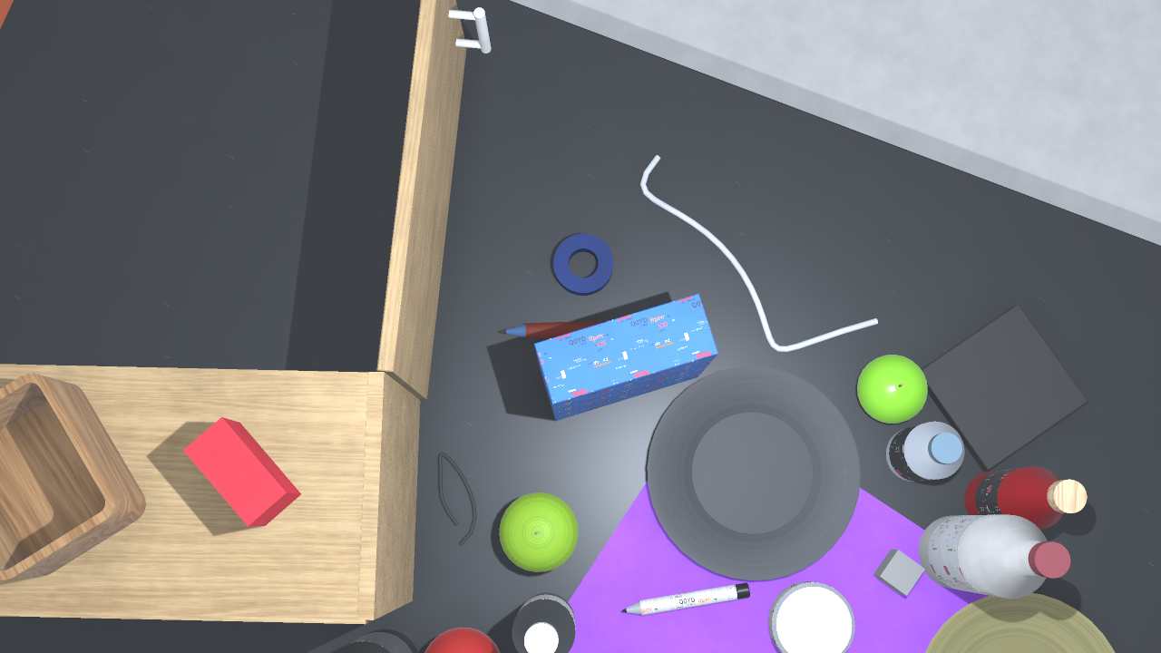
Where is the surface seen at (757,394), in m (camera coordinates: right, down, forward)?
(0.188, 0.072, 1.464)

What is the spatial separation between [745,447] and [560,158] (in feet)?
1.219

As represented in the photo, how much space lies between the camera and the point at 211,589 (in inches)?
45.95

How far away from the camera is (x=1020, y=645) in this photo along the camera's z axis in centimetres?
143.5

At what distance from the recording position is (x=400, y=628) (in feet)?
4.723

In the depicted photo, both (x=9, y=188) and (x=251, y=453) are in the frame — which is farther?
(x=9, y=188)

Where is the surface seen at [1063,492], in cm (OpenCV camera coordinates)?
(43.1, 14.8, 123.2)

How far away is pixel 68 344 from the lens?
1480mm

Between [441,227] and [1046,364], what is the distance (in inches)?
25.77

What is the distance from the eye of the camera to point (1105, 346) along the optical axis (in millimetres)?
1484

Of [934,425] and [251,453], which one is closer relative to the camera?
[251,453]

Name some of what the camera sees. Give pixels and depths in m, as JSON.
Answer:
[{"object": "bottle", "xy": [990, 555], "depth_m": 1.240}, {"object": "can", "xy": [811, 619], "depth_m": 1.407}]

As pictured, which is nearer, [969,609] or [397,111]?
[969,609]

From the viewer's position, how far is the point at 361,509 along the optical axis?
1177 mm

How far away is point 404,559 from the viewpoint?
1370mm

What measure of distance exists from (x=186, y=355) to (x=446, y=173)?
34.2 cm

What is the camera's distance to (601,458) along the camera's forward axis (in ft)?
4.806

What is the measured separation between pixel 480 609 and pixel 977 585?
503 millimetres
